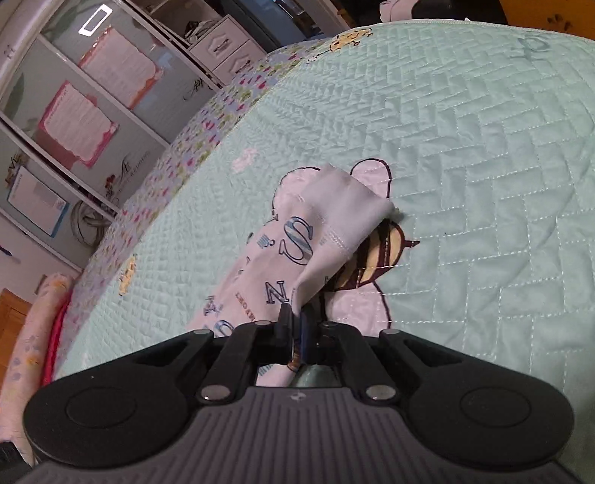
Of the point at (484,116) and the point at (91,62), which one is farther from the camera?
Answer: The point at (91,62).
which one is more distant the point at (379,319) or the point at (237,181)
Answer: The point at (237,181).
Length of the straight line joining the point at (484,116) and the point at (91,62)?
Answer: About 2.323 m.
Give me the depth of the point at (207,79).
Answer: About 1.721 m.
